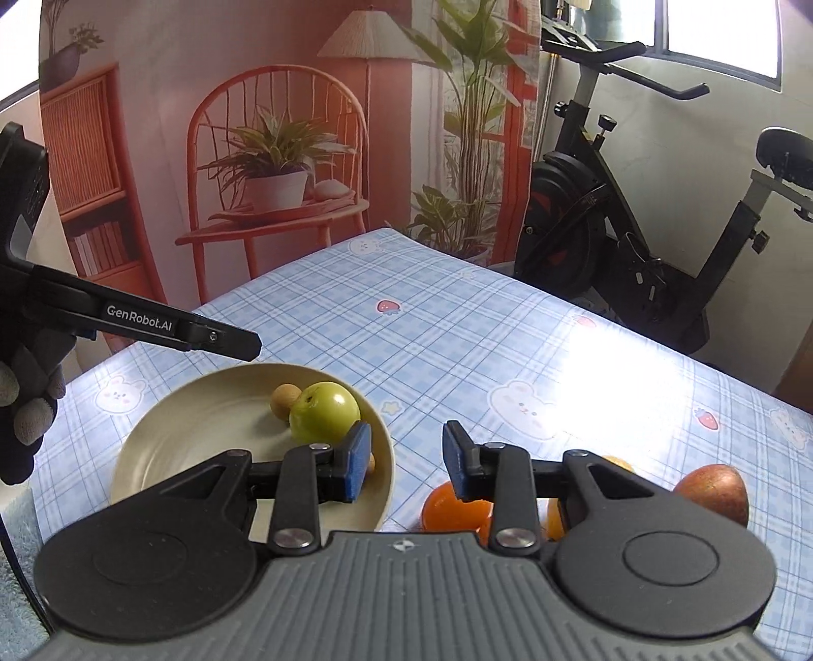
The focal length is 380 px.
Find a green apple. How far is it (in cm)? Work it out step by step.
Location: (325, 412)
Endpoints: (289, 412), (360, 412)
Span in the image = 360 - 289 = 71 px
True span ≈ 4.6 cm
Distance from the camera = focal length · true span / span in the image = 380 · 4.6 / 71 = 24.6 cm
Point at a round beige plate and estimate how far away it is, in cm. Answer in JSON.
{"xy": [221, 412], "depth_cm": 27.5}
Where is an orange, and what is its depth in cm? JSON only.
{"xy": [444, 512], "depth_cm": 19.3}
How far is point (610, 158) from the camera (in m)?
1.10
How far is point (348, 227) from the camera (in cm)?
89.8
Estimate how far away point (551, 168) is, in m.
1.03
